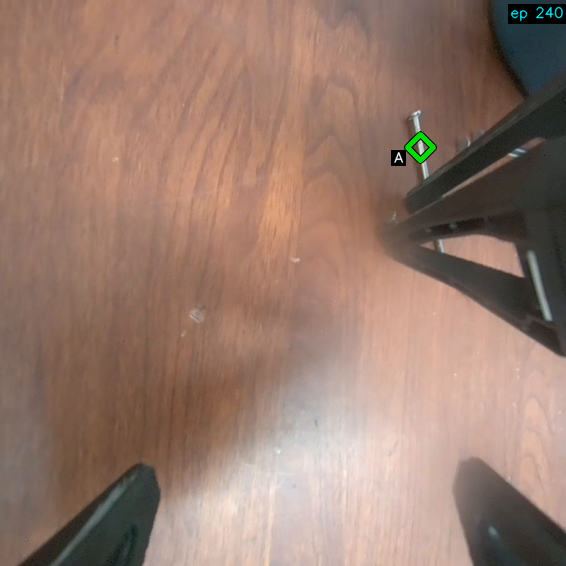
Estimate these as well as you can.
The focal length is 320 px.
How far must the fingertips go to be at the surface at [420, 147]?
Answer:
146 millimetres
